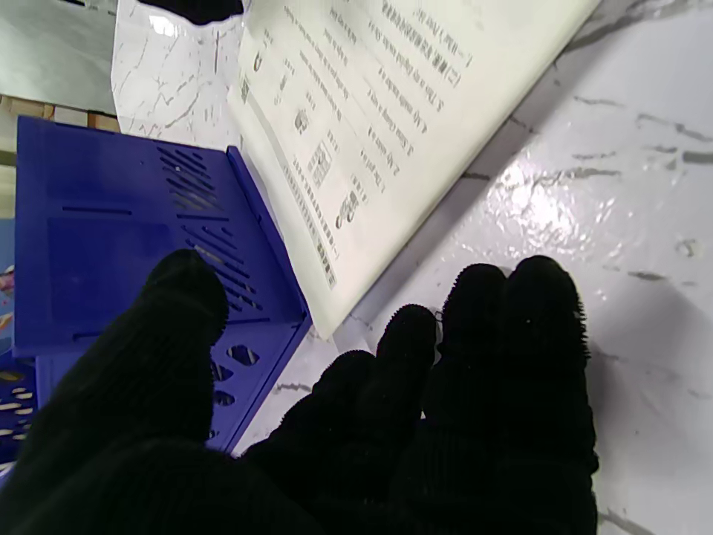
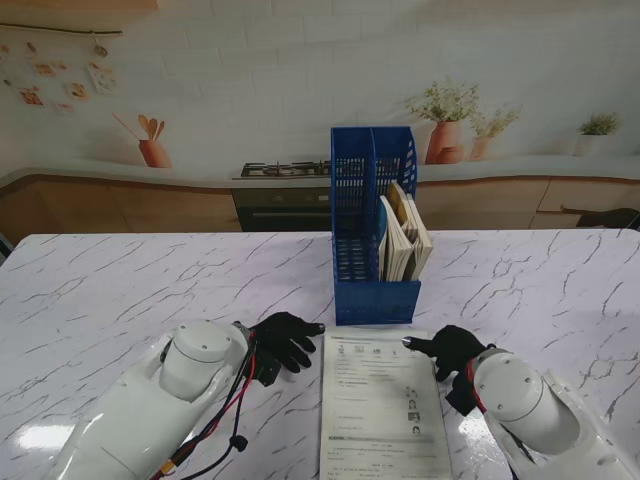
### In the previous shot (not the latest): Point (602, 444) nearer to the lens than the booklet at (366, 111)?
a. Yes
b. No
a

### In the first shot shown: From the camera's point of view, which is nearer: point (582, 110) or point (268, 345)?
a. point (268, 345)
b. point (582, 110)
b

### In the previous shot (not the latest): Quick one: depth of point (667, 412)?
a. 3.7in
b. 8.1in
a

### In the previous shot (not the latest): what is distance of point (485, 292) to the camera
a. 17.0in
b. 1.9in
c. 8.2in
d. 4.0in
d

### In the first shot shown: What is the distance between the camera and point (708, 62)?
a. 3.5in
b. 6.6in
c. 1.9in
a

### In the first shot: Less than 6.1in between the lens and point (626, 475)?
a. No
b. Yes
b

